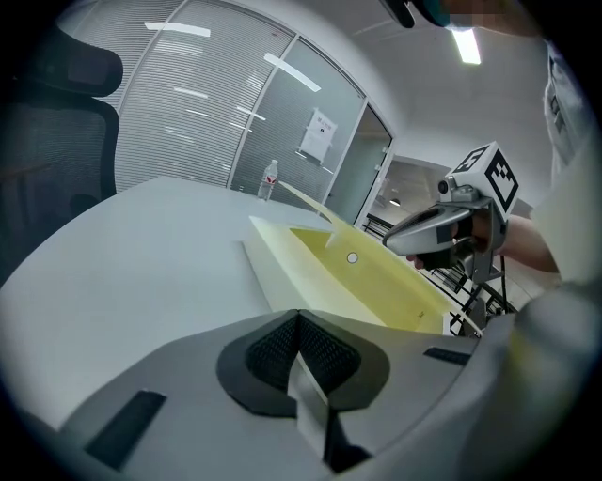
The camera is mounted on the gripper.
| the spot at (x=379, y=223) distance to camera | 2.316 meters. |
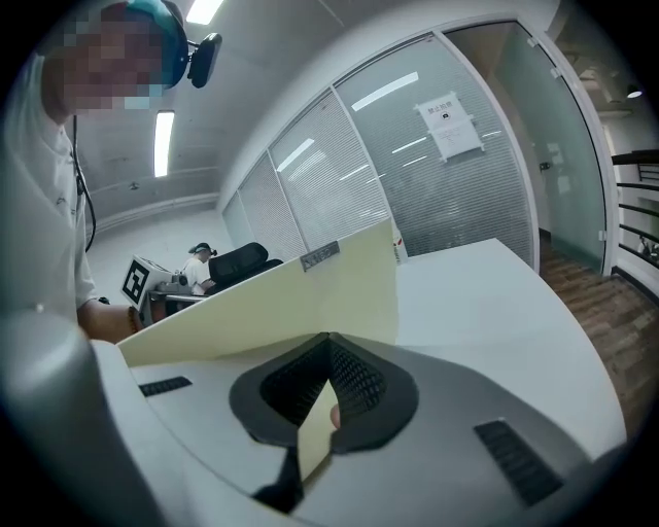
| the spot at (x=345, y=170) distance to camera | 1.295 meters. |
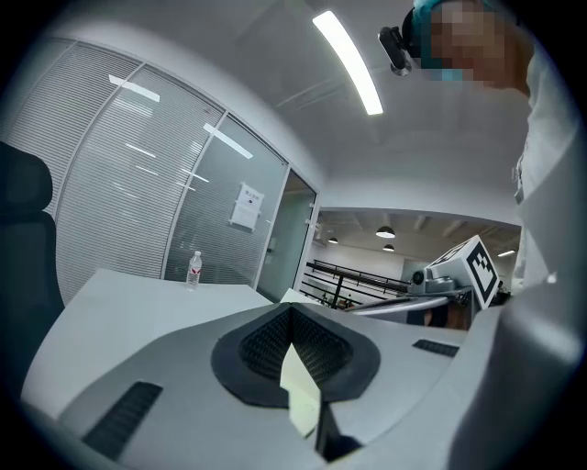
| the spot at (x=301, y=111) distance to camera | 1.825 meters. |
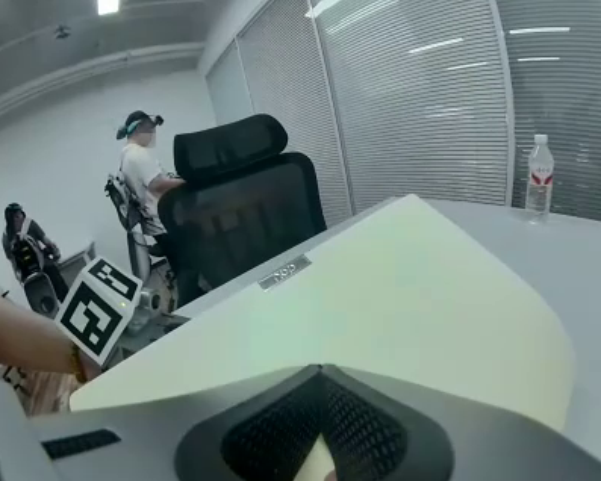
| the spot at (x=149, y=106) distance to camera | 2.703 meters. |
